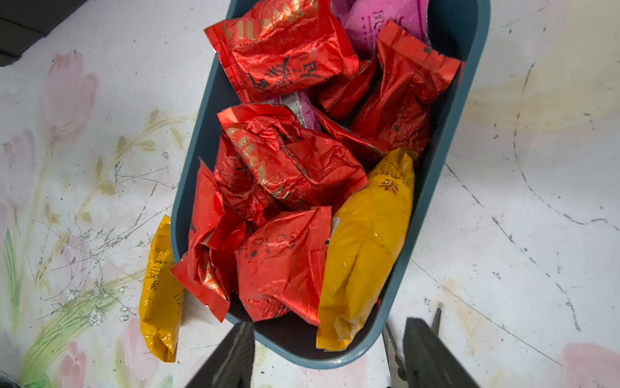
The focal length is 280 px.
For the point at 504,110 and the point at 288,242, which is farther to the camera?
the point at 504,110

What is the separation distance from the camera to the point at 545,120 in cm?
17.6

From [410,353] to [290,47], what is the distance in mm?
168

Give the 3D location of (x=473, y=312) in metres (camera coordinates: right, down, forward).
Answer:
(0.118, 0.079, 0.195)

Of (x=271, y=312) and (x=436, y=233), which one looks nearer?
(x=271, y=312)

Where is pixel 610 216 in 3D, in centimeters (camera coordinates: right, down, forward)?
(19.1, 1.3, 16.4)

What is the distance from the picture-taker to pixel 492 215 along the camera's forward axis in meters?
0.189

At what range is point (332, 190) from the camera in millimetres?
157

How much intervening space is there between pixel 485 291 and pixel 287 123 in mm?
175

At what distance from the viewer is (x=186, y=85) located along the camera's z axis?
0.978 feet

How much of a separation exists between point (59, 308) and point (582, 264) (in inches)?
21.32

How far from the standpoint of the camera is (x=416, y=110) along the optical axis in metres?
0.177

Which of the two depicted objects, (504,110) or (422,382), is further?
(504,110)

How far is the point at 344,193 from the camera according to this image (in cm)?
15.5

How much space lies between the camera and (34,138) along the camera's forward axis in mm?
401

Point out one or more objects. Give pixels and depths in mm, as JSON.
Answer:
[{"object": "yellow tea bag", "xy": [159, 287], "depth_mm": 243}, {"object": "yellow-orange packet", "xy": [367, 244], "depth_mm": 125}]

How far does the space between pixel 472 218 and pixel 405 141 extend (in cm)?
7.4

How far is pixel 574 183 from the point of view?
6.72 inches
